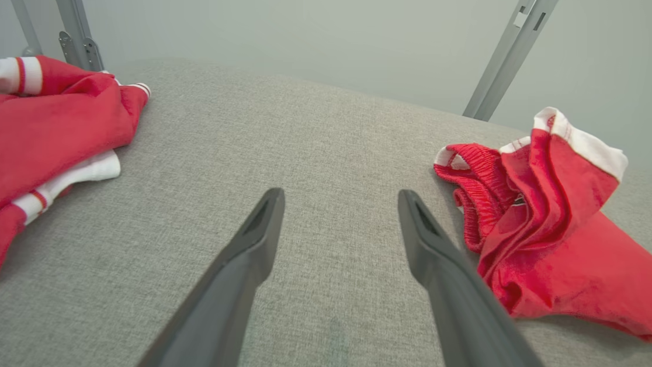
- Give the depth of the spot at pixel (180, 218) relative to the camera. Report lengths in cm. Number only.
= 18
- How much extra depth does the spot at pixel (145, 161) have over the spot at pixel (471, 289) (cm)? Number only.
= 15
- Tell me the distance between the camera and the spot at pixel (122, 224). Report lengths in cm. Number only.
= 18
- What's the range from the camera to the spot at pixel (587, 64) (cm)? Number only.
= 60
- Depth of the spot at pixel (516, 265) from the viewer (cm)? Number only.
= 16
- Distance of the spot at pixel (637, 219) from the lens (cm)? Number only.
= 27
